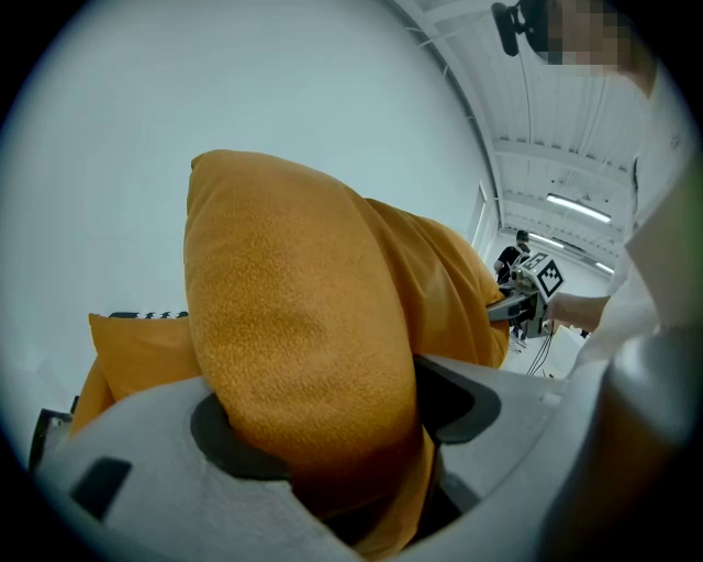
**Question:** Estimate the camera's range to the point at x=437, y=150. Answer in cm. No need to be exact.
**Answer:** About 108 centimetres.

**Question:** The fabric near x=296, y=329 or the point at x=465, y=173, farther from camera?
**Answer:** The point at x=465, y=173.

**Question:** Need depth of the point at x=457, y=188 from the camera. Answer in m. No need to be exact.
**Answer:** About 1.51 metres.

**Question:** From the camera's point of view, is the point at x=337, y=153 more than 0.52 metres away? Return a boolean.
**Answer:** True

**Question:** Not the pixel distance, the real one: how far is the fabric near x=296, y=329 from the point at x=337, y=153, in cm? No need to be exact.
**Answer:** About 84 centimetres.

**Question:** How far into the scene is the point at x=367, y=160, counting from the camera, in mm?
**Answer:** About 755 millimetres.

